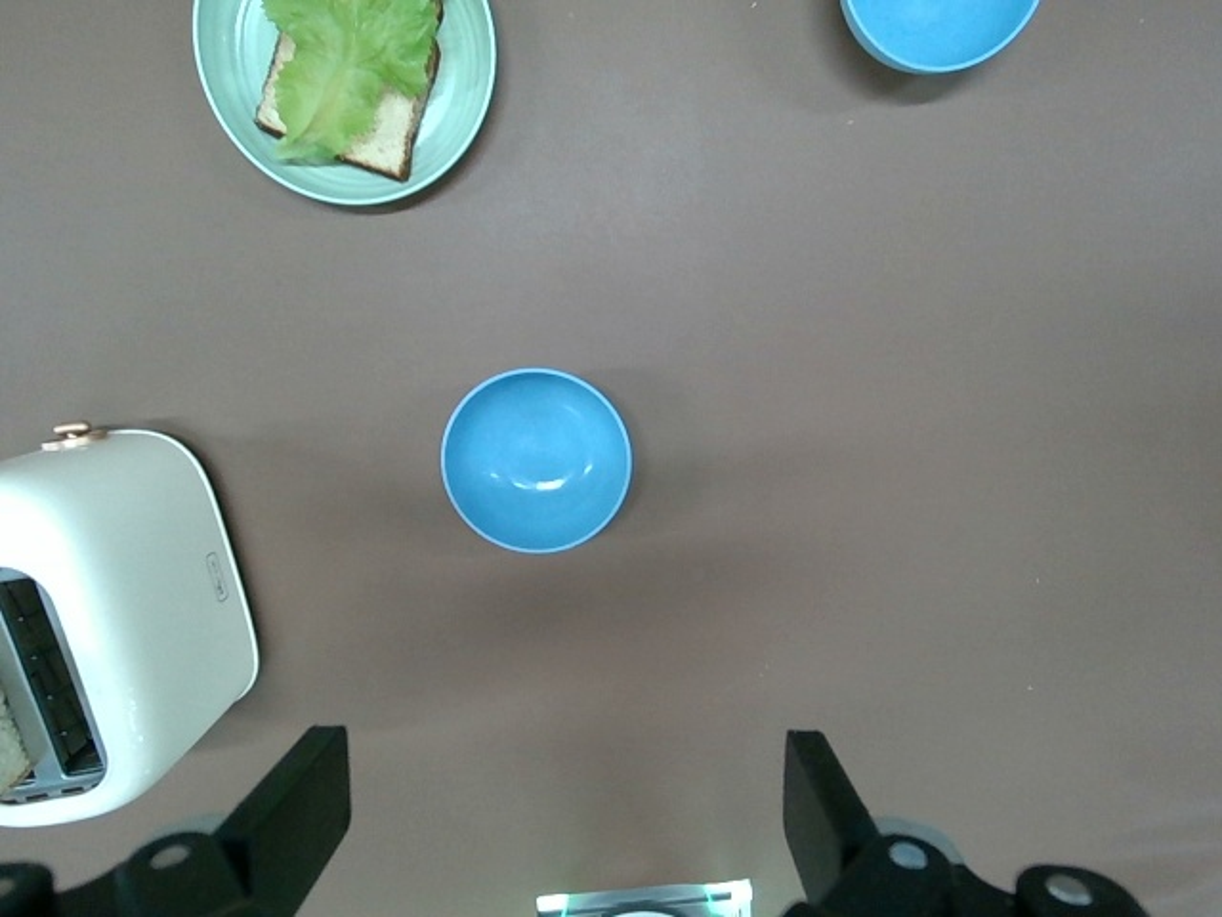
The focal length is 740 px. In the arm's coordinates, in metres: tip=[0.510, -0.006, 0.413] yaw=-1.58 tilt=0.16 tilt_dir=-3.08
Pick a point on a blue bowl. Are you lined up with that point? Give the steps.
Blue bowl: at (537, 449)
Spot straight below the gripper: (596, 420)
Gap right in the picture ≈ -0.046 m
Gap up in the picture ≈ -0.024 m
Picture right, in the arm's axes = (cos(yaw), sin(yaw)) = (cos(-1.58), sin(-1.58)) = (-0.009, -1.000)
Picture up, in the arm's axes = (-sin(yaw), cos(yaw)) = (1.000, -0.009)
Move = gap right × picture right + gap up × picture up = -0.046 × (-0.009, -1.000) + (-0.024) × (1.000, -0.009) = (-0.024, 0.046) m
New position = tip + move = (0.510, -0.006) + (-0.024, 0.046) = (0.486, 0.040) m
Distance to move = √((-0.024)² + 0.046²) = 0.052 m
Lined up (within 0.02 m)? 0.052 ≥ 0.02, so no
